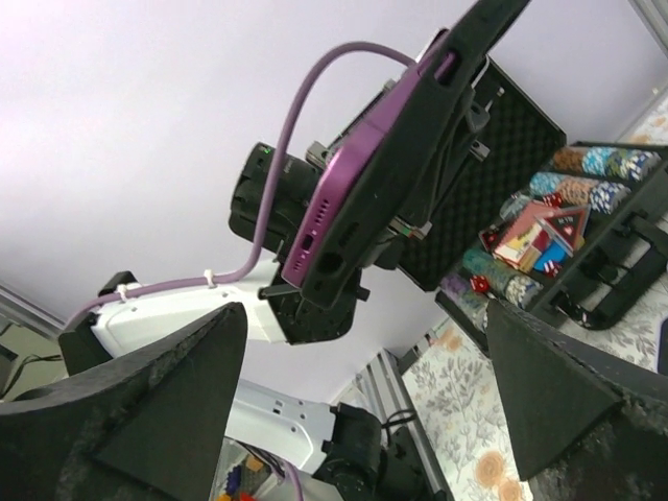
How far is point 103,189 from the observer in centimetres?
72.1

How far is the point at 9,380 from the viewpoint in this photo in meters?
0.712

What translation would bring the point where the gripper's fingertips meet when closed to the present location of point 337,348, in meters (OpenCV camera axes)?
(-0.002, 0.161, 0.691)

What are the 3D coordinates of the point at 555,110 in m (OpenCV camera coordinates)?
(0.376, -0.238, 0.736)

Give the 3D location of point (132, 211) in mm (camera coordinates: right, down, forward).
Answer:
(-316, -61, 734)

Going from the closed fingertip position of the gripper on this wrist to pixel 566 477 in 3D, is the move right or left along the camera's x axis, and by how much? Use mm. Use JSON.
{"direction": "right", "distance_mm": 36}

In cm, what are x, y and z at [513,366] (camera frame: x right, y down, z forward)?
(4.9, 3.2, 11.9)

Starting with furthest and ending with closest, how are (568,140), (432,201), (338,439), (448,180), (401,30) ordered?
(568,140)
(401,30)
(338,439)
(448,180)
(432,201)

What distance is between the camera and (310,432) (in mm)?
487

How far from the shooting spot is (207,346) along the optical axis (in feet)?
0.386

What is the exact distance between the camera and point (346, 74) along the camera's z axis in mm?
698

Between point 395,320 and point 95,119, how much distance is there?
0.582 metres

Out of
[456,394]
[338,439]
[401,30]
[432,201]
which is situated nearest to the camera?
[432,201]

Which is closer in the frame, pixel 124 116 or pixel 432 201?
pixel 432 201

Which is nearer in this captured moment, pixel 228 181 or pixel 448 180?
pixel 448 180

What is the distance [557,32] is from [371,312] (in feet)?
1.842

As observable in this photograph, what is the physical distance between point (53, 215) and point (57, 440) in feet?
2.541

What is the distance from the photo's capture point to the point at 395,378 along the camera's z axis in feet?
2.453

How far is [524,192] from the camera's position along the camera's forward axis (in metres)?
0.663

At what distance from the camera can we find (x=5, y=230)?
726 millimetres

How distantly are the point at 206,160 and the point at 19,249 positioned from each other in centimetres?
32.4

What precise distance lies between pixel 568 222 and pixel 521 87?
0.294 m

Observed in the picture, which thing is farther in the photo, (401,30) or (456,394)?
(401,30)

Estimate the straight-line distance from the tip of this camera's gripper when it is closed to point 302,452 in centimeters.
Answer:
39.4

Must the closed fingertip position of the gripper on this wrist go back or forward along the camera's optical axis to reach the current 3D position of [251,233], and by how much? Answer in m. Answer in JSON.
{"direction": "forward", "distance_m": 0.204}

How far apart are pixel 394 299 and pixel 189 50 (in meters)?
0.515

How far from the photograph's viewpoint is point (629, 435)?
6.4cm
